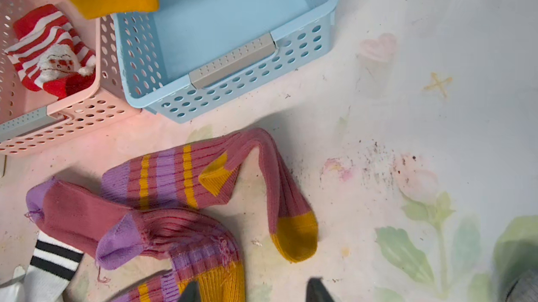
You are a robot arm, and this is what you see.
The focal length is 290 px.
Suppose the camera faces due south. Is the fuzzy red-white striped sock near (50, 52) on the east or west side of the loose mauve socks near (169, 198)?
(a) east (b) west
a
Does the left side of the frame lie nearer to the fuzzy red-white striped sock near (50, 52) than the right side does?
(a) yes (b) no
a
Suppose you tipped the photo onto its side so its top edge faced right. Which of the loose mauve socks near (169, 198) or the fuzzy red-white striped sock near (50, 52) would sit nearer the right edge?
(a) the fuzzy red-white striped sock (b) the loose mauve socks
a
